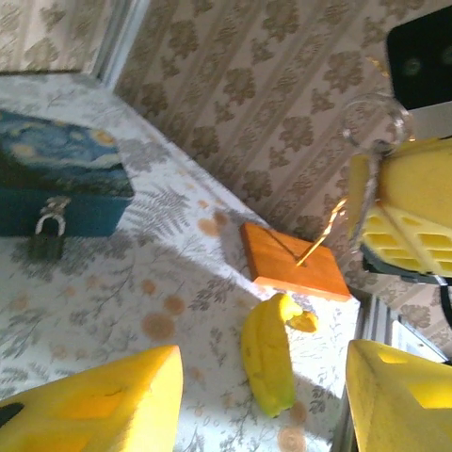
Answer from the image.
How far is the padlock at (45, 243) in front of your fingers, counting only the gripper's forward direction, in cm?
27.2 centimeters
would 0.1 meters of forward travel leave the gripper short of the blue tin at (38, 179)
yes
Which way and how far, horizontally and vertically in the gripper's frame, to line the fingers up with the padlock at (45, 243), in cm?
22.9 centimeters left, then 11.4 centimeters down
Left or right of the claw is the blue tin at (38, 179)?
left
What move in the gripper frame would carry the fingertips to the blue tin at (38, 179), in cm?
22.8 centimeters left, then 4.7 centimeters down, then 28.7 centimeters forward
